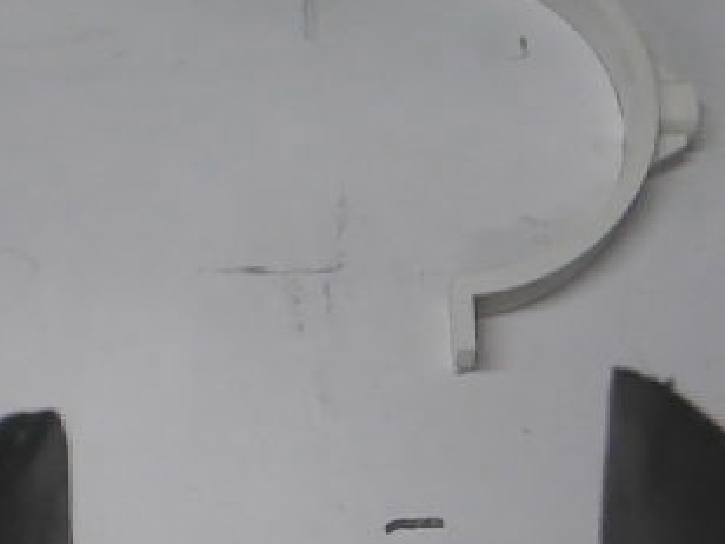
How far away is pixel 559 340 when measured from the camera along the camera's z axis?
32.9 cm

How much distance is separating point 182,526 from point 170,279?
0.07 metres

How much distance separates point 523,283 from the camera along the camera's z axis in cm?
31.5

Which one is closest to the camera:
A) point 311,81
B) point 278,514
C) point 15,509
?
point 15,509

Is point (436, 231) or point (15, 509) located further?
point (436, 231)

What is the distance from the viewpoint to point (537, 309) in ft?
1.09

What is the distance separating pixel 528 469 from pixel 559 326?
0.04 metres

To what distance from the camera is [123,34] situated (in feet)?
1.19

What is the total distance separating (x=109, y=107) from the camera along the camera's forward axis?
35.3 cm

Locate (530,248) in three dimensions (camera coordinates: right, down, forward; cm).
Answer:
(4.9, -0.7, 33.9)

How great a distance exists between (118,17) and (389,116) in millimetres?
93

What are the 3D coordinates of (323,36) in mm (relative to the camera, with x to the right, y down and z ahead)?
(-12, -74, 362)

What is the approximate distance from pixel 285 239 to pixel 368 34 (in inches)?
2.90

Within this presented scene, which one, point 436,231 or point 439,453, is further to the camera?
point 436,231

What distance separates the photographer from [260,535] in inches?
12.25

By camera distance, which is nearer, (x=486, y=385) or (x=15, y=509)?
(x=15, y=509)

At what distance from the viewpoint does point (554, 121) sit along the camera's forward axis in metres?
0.35

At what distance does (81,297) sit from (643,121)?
17.0cm

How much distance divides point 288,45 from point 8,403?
0.14 m

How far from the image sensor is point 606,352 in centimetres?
32.8

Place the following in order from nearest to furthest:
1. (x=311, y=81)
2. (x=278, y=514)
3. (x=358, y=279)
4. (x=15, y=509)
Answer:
(x=15, y=509), (x=278, y=514), (x=358, y=279), (x=311, y=81)

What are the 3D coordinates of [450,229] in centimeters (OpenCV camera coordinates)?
(2.6, -1.2, 34.0)

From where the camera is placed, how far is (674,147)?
33.9 cm
